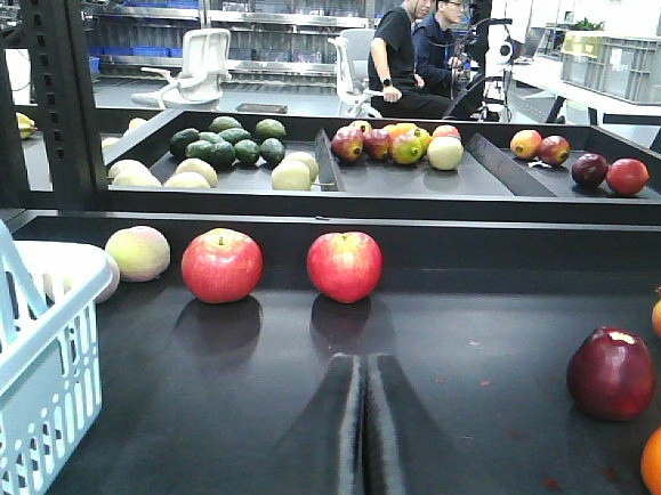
<question>Where's the basket at 49,348 relative to the claw, left or right?</question>
<answer>left</answer>
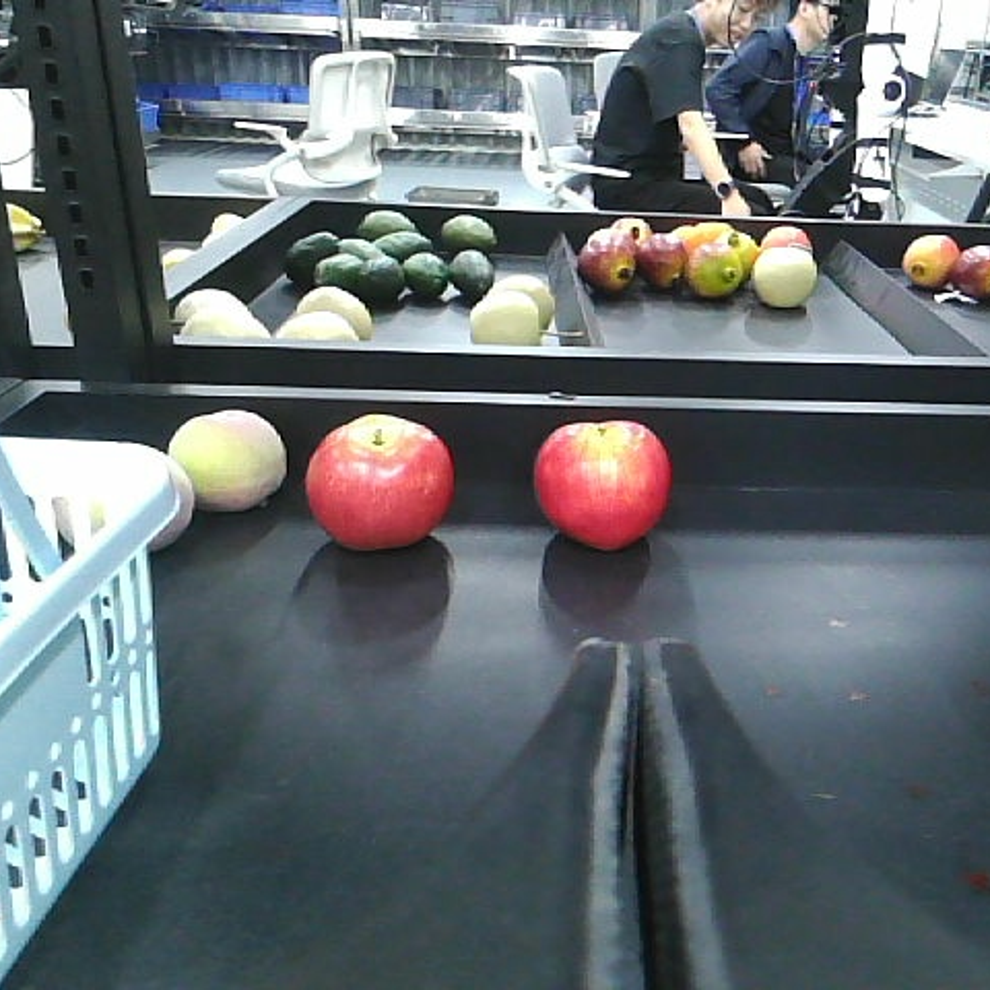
<question>Where's the basket at 69,671 relative to the claw, left or right?</question>
<answer>left</answer>
